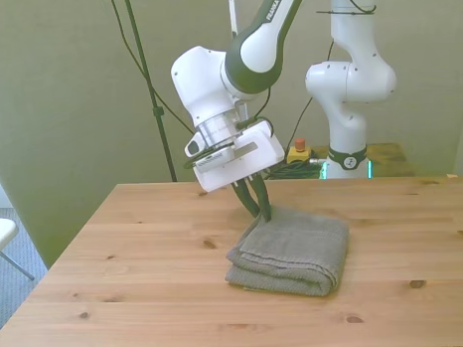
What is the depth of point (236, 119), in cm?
74.3
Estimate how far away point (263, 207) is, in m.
0.782
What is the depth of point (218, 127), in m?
0.722
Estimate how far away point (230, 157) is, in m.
0.764
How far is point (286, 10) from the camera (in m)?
0.685
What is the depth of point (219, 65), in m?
0.741
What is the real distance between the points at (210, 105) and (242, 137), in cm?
8.2
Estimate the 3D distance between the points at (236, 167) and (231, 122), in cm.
8.6
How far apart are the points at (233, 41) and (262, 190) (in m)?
0.274
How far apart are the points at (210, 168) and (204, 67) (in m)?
0.193
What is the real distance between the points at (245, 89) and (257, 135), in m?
0.083
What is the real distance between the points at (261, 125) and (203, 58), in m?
0.161
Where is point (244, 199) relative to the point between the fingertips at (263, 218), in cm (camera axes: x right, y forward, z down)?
-3.7, -1.2, -3.8
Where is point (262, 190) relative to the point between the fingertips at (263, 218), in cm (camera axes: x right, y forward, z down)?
0.0, -3.0, -5.6
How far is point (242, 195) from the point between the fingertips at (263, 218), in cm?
6.4
